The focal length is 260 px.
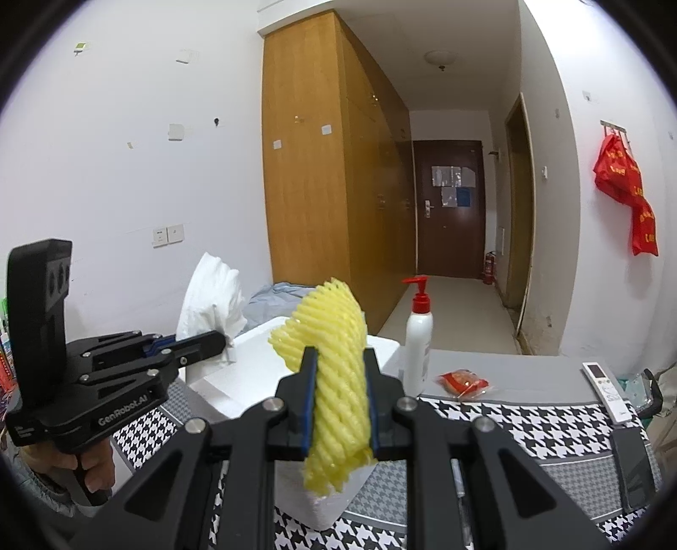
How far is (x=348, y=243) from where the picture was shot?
1.483 m

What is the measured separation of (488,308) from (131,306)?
3.000 metres

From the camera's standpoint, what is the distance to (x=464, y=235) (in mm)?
3405

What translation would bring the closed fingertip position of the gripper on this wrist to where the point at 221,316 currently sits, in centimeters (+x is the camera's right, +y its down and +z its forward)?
(-8.7, -1.5, 4.8)

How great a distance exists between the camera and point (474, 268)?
3.472 meters

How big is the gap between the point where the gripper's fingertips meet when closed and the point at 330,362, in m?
0.028

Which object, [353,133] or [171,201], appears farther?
[353,133]

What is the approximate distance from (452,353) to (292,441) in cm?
51.9

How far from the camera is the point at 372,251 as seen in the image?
6.187 ft

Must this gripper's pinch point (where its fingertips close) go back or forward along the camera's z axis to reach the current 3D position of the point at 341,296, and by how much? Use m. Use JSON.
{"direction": "forward", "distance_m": 0.020}

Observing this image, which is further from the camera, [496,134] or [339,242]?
[496,134]

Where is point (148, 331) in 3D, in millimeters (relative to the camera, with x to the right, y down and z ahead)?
(-889, 205, 961)

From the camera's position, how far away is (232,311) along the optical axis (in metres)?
0.189

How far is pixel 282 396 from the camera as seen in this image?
82mm

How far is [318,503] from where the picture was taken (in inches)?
6.16

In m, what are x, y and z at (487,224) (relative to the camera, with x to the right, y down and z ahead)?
(2.131, -0.906, 3.210)

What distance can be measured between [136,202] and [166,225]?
203 mm

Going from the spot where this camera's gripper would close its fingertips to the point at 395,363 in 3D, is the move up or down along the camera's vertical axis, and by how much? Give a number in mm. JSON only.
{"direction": "down", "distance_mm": 42}

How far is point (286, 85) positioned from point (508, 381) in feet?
6.199

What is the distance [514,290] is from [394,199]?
5.237 feet

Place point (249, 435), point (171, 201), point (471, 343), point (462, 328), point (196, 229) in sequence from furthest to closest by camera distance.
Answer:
1. point (462, 328)
2. point (471, 343)
3. point (196, 229)
4. point (171, 201)
5. point (249, 435)

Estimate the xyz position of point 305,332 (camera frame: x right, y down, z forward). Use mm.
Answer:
(-17, 23, 131)

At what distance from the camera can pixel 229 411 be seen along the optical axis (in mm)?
173

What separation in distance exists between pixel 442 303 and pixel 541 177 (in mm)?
1768

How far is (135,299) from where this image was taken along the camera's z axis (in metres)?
0.895

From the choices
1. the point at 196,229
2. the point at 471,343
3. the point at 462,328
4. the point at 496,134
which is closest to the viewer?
the point at 196,229
